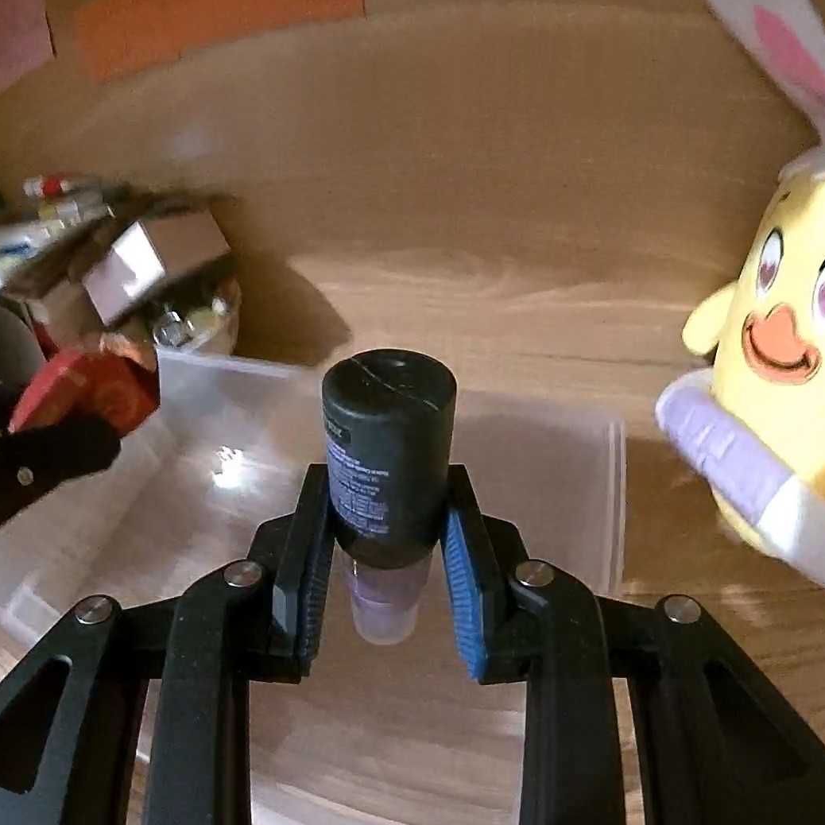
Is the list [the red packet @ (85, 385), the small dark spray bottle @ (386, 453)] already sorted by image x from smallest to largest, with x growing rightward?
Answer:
yes
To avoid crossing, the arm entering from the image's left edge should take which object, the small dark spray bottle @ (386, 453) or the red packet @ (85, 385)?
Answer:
the red packet
